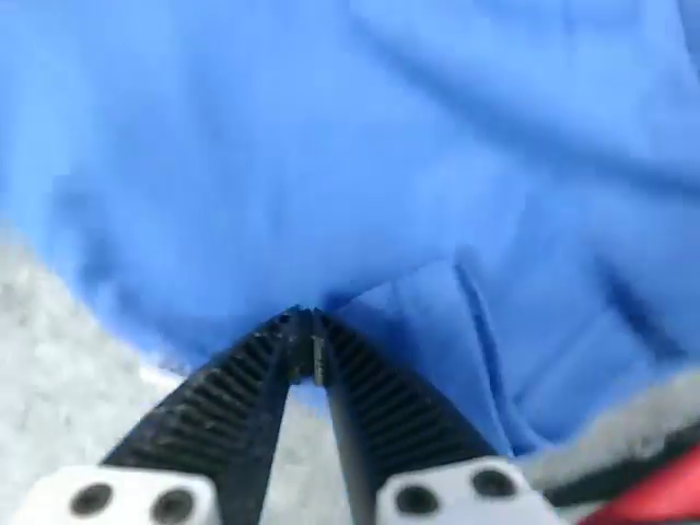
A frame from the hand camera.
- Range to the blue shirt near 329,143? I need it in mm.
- 129mm from the camera.
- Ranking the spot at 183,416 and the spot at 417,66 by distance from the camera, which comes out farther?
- The spot at 417,66.
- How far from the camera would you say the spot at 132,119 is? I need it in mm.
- That's 131mm.
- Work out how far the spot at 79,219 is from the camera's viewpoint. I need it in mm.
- Maybe 143mm.
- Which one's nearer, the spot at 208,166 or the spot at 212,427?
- Closer: the spot at 212,427
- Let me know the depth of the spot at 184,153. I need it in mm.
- 134mm or so.
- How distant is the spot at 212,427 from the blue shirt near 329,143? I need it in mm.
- It's about 75mm.
